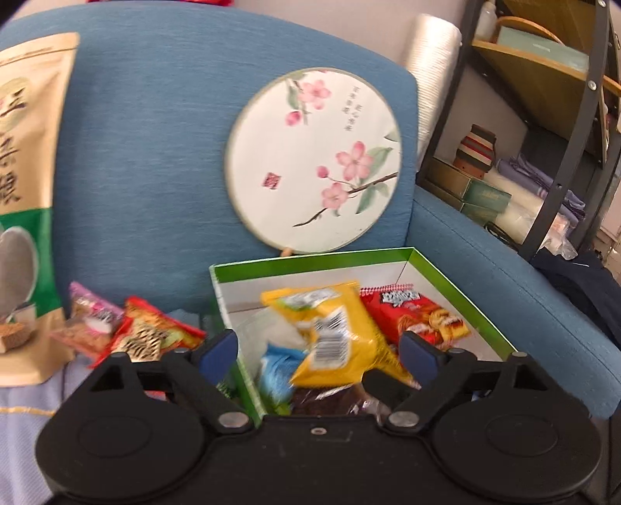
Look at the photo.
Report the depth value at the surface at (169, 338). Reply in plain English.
Close to 21.0 centimetres.
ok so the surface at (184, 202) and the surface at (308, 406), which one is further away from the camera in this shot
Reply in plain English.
I'd go with the surface at (184, 202).
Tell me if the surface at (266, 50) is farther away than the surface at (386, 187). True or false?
False
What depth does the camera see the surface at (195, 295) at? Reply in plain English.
28.4 centimetres or so.
